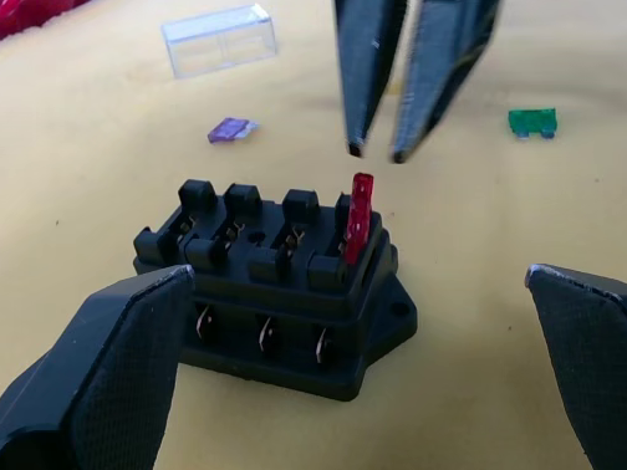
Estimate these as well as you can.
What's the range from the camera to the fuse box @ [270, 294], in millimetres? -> 124 mm.
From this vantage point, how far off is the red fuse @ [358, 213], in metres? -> 0.123 m.
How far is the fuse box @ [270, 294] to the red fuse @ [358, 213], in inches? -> 1.2 in.
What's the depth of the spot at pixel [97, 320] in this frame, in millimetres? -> 70 mm.
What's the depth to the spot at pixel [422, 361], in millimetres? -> 129 mm.
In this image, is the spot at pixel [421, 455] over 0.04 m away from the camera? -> Yep.
